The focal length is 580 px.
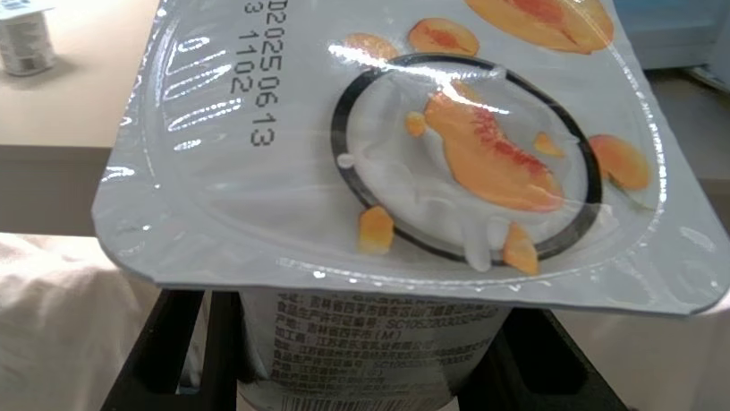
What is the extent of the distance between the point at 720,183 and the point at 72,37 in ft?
2.059

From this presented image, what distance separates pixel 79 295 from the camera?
28.70 inches

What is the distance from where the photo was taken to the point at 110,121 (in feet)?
1.586

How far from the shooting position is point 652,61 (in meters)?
0.575

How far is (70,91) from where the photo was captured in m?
0.522

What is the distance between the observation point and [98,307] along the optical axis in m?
0.729

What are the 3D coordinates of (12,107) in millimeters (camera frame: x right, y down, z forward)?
(-316, -89, 496)

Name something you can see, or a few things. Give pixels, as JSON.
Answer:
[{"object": "peach cup", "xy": [403, 123]}]

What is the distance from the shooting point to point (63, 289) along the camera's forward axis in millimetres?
732

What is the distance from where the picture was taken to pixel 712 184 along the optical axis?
0.472 m

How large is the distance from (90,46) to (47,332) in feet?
1.289

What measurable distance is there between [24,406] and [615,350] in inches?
31.39

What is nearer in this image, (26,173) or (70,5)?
(26,173)

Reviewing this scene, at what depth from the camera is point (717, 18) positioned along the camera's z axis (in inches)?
22.12

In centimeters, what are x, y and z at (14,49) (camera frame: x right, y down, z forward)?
(-33.2, -14.9, 52.8)

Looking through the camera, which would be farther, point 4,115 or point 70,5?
point 70,5

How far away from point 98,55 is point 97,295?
317 mm
